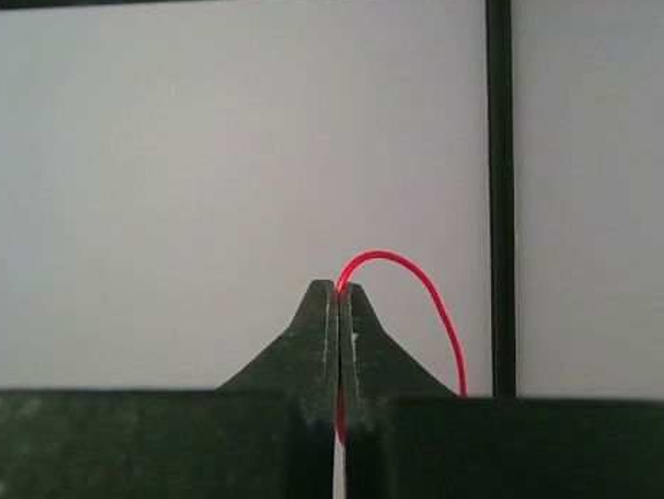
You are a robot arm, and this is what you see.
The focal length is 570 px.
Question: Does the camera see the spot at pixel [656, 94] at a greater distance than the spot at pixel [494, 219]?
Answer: no

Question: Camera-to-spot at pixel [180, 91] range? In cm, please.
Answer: 78.3

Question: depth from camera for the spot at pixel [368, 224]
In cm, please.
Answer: 82.7

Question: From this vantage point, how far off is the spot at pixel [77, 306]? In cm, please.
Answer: 83.9

